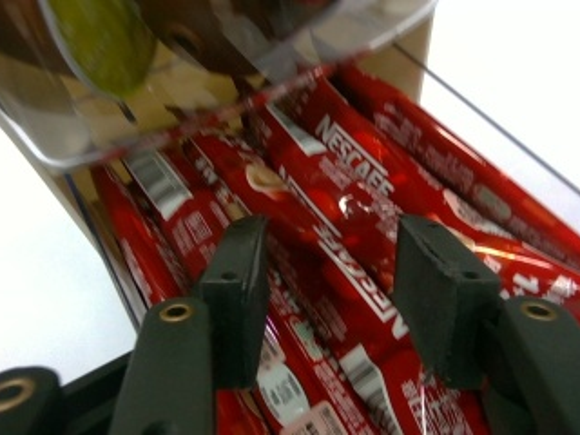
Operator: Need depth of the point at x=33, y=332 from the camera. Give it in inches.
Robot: 7.2 in
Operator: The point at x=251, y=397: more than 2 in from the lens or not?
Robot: yes
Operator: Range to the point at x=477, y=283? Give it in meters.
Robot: 0.067 m
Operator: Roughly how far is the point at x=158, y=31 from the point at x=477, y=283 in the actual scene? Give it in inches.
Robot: 3.4 in
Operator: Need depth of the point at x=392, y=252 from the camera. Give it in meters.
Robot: 0.119 m
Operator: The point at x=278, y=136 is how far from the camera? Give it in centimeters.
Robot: 13.9 cm
